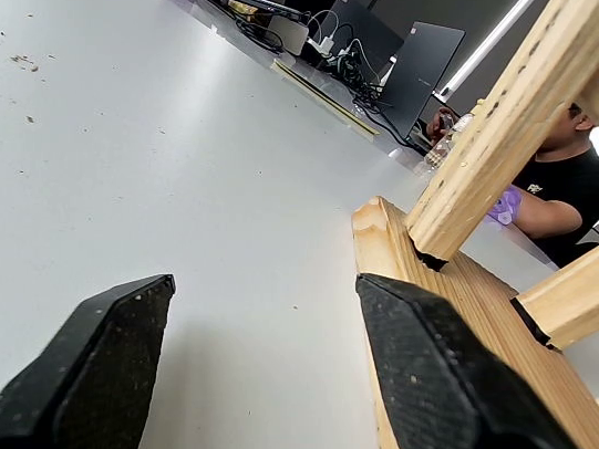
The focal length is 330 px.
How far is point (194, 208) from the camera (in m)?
0.139
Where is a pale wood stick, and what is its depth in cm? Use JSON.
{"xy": [556, 62], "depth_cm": 12.5}
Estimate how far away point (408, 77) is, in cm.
89.4
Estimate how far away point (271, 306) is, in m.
0.124
